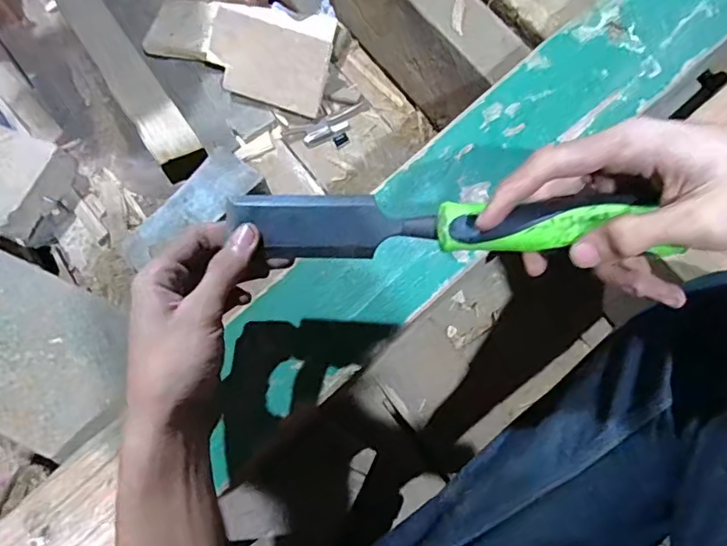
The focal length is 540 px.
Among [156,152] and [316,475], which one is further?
[156,152]

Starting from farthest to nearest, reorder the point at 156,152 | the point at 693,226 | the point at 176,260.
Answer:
the point at 156,152, the point at 176,260, the point at 693,226

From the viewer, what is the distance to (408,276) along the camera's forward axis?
1.337 feet

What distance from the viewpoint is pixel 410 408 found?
1.774 ft

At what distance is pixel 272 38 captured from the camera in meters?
0.628

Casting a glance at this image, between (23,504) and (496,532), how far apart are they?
0.353 metres

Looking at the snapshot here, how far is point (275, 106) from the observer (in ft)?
2.123

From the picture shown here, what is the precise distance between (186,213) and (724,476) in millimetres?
514

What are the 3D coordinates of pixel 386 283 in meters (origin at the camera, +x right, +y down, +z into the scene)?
(0.017, 0.008, 0.411)

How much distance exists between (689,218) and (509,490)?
251mm

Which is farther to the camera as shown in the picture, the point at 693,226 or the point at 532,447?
the point at 532,447

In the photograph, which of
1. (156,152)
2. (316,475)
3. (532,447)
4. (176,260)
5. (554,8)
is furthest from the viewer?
(156,152)

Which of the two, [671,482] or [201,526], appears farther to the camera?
[671,482]

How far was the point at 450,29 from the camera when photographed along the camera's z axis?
1.735 ft

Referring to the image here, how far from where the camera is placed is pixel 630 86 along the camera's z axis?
0.426m

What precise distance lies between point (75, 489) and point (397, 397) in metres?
0.289

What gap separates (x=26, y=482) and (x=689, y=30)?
73.1 centimetres

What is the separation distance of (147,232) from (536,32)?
17.23 inches

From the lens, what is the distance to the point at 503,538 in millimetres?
387

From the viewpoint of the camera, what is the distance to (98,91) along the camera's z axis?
2.263 ft

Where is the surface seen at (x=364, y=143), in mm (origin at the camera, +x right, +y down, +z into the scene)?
(1, -152, 642)

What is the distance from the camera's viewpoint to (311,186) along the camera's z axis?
0.631 m

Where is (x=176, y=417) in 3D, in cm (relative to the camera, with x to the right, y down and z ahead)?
(-9.6, 7.5, 27.8)
